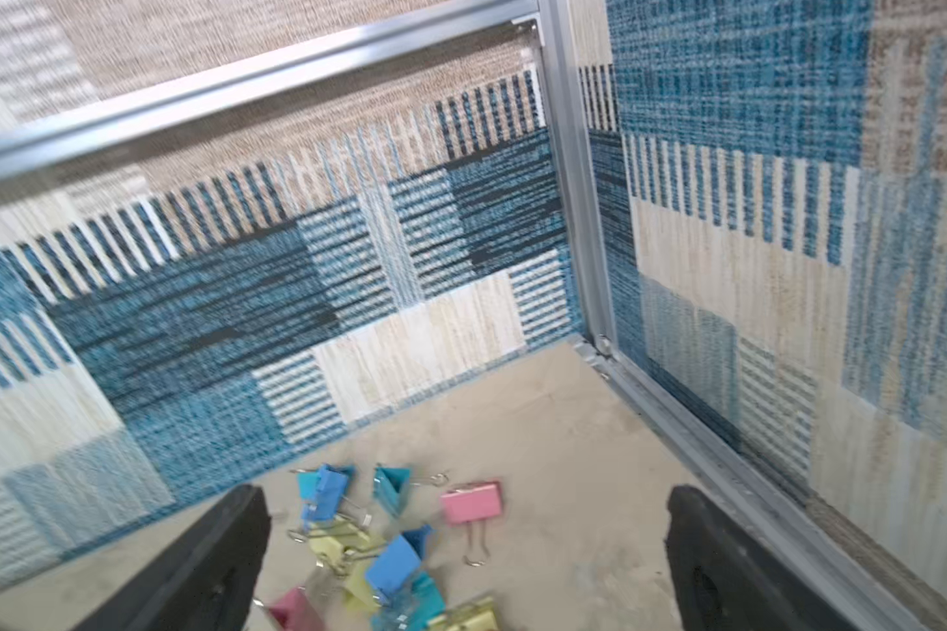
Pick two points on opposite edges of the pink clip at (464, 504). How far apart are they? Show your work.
Physical size ≈ 5.3 cm
Endpoints: (443, 508), (501, 497)
Apparent size = √((501 - 443)² + (508 - 497)²) = 59 px
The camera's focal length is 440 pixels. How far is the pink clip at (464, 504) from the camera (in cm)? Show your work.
Distance from the camera = focal length × physical size / apparent size = 440 × 5.3 / 59 = 39.5 cm
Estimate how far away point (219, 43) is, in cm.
39.5
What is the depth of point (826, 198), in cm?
25.5
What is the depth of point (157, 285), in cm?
45.5
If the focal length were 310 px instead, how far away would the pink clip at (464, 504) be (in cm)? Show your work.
Distance from the camera = focal length × physical size / apparent size = 310 × 5.3 / 59 = 27.8 cm
